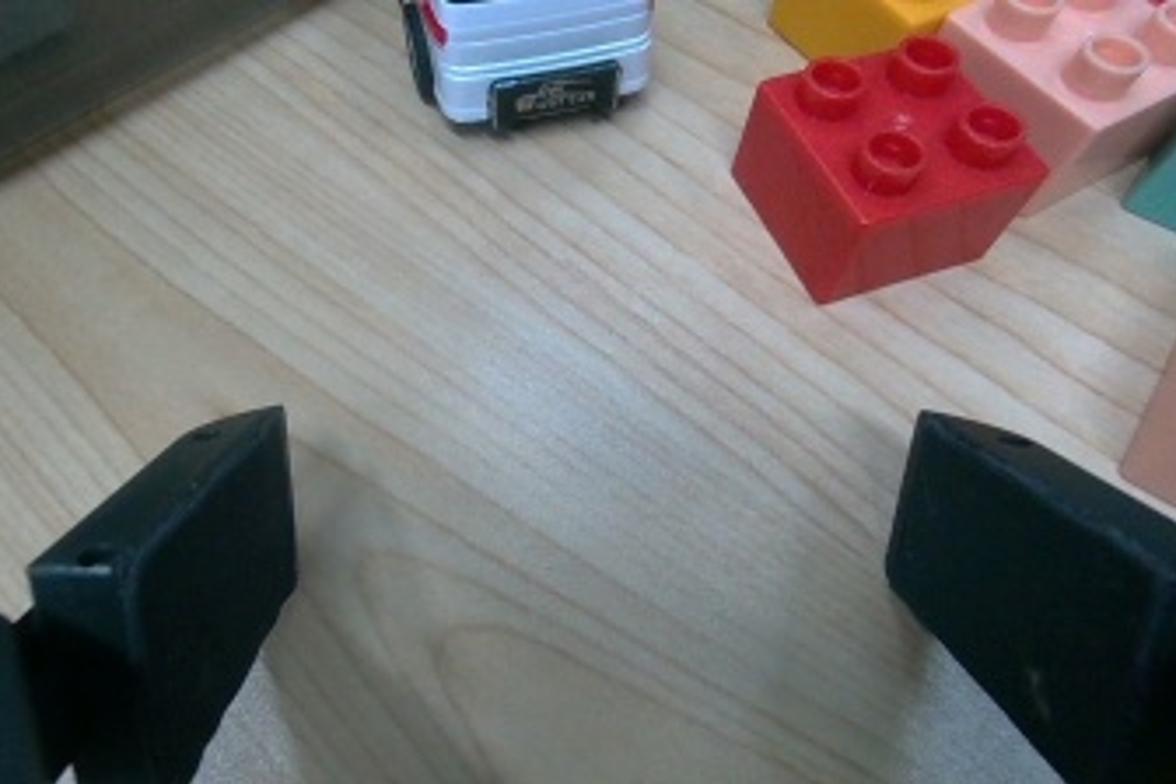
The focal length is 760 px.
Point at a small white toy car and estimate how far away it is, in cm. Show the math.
Location: (519, 61)
Edge pixels: (411, 66), (649, 66)
Span in the image = 649 - 411 = 238 px
Actual span ≈ 4.2 cm
Depth = focal length × actual span / span in the image = 760 × 4.2 / 238 = 13.4 cm
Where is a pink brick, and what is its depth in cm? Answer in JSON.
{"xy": [1104, 64], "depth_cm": 11.3}
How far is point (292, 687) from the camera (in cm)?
9.4
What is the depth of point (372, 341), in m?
0.118
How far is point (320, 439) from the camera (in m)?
0.110
